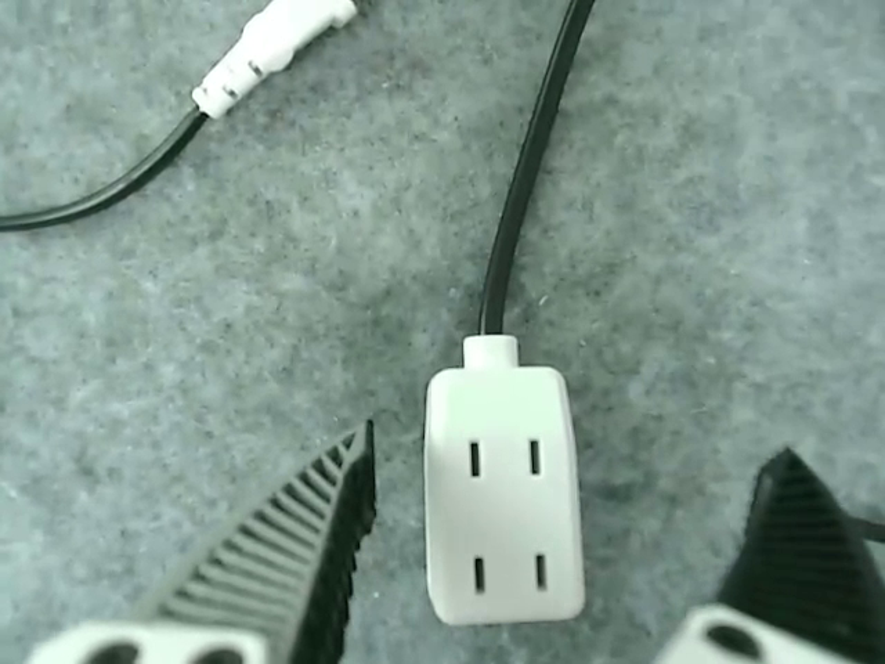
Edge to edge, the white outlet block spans 2.7 centimetres.
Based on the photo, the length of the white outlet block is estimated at 5.0 centimetres.
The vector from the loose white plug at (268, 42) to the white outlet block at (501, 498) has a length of 9.2 centimetres.
